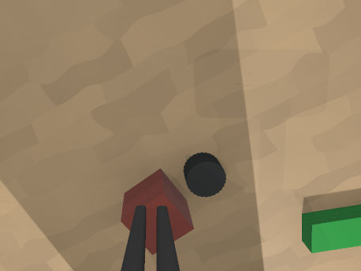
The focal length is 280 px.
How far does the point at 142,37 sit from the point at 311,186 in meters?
0.177

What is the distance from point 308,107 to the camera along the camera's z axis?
0.216 m

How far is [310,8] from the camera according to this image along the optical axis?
19.2cm

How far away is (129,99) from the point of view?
0.645ft

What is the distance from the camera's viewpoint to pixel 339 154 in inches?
9.15

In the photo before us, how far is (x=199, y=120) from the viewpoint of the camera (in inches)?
8.22

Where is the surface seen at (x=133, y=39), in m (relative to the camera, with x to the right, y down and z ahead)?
(-0.032, -0.064, 0.183)

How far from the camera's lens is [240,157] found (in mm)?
223

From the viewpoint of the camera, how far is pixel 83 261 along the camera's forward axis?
9.42 inches

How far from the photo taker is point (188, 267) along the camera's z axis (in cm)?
25.4

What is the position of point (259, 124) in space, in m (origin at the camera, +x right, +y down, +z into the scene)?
(0.058, -0.009, 0.215)

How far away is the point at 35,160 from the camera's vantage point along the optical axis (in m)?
0.203

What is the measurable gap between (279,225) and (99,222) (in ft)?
0.498

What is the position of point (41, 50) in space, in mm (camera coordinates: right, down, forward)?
(-93, -57, 178)
